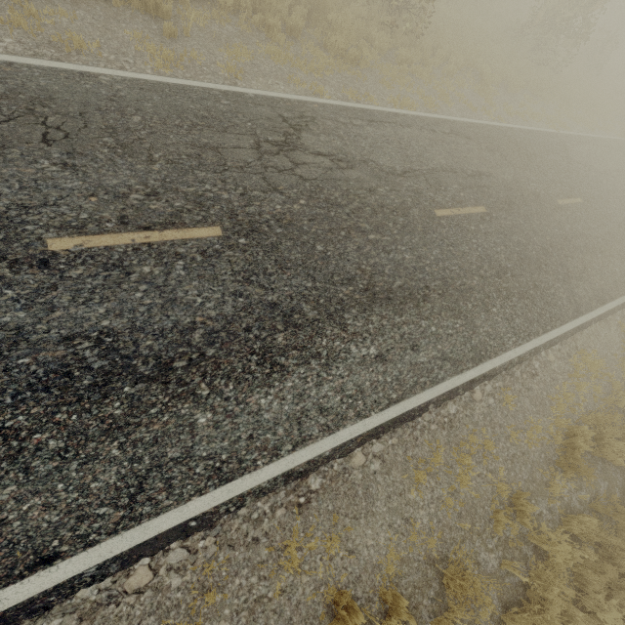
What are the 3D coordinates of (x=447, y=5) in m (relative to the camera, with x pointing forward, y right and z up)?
(15.09, 6.53, 14.83)

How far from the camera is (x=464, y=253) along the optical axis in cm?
733

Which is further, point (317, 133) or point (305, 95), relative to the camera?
point (305, 95)

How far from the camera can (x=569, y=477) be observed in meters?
6.07

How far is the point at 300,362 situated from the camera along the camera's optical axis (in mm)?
4750

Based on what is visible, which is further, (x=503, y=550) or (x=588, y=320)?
(x=588, y=320)

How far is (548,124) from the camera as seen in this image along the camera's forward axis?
13578 mm

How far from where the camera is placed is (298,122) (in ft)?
23.0

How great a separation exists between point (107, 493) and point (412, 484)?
4.15 metres

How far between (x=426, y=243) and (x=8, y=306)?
7.04 metres

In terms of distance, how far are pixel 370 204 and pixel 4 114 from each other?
20.1ft

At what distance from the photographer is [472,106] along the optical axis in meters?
11.3

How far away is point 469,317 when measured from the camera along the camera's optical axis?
660 centimetres

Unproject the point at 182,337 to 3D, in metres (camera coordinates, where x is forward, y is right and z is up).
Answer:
(4.21, -1.76, -0.34)

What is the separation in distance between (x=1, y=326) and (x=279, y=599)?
450 cm

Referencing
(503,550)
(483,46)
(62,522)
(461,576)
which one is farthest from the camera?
(483,46)

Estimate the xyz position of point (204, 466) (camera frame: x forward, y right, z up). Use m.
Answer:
(3.80, -1.31, -1.87)

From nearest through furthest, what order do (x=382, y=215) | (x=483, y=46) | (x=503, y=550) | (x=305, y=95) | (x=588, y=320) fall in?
(x=503, y=550) → (x=382, y=215) → (x=305, y=95) → (x=588, y=320) → (x=483, y=46)

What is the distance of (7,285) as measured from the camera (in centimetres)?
368

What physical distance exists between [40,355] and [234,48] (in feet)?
26.4

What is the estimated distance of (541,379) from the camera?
7043mm

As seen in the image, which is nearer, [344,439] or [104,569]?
[104,569]

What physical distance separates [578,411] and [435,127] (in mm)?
8465
